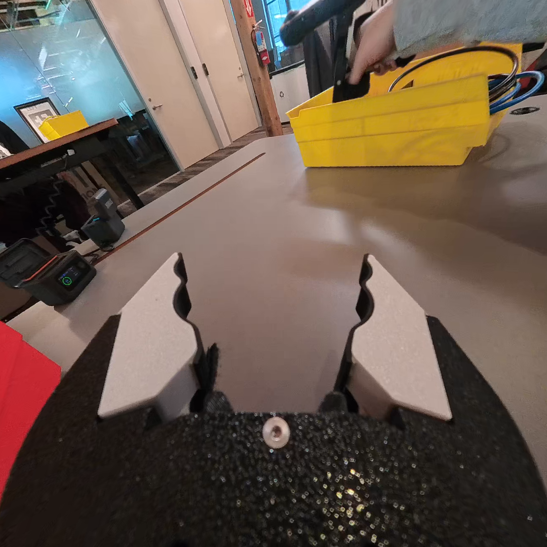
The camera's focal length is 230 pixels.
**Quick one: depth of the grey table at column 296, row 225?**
Approx. 32.5 cm.

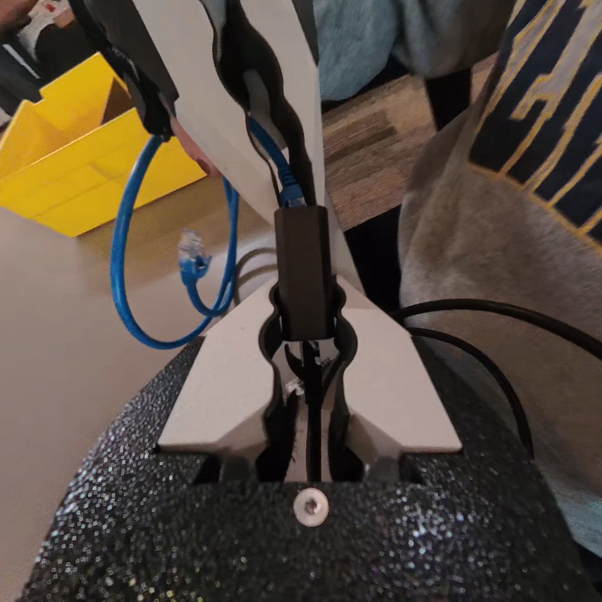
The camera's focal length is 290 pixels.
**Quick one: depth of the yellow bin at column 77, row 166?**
Approx. 33.7 cm.

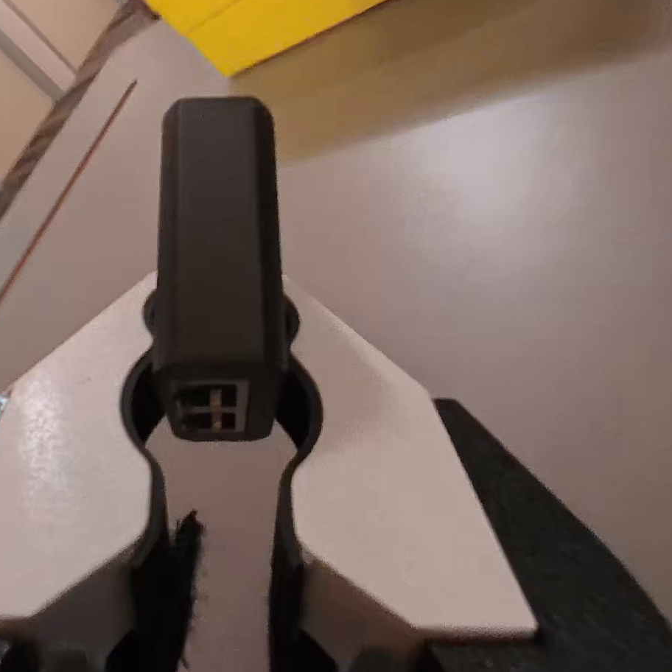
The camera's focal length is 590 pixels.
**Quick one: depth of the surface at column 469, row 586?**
Approx. 7.1 cm.

